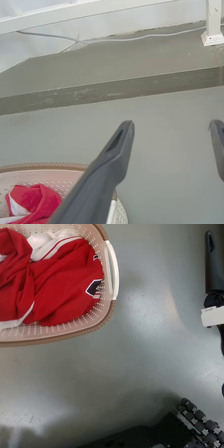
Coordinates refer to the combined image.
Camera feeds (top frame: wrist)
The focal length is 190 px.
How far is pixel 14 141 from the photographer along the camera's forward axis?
2.222 ft

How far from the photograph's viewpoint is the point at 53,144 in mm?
606

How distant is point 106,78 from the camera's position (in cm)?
61.9

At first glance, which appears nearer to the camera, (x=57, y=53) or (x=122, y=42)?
(x=122, y=42)

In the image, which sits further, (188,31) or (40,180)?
(188,31)

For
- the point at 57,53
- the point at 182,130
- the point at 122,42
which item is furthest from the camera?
the point at 57,53

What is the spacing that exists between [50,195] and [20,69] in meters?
0.63

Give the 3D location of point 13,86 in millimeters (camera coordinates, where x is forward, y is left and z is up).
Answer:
(774, 333, 88)

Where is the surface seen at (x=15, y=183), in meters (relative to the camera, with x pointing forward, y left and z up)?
(0.392, 0.166, -0.126)

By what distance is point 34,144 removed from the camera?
25.07 inches

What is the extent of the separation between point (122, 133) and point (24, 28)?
692 mm

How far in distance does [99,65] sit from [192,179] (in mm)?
481

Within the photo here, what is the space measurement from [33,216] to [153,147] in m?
0.27

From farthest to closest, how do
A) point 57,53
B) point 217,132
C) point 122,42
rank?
point 57,53, point 122,42, point 217,132

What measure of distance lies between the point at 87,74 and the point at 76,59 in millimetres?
139

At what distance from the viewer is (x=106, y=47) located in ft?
2.54

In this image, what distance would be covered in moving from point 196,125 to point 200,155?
89 mm

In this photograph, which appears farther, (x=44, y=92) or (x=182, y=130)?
(x=44, y=92)

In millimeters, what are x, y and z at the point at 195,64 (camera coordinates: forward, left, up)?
(522, -239, 139)

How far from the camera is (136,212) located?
0.39 m

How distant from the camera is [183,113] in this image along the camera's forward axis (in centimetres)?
50.5

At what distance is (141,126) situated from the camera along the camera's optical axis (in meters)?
0.53

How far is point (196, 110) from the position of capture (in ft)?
1.63
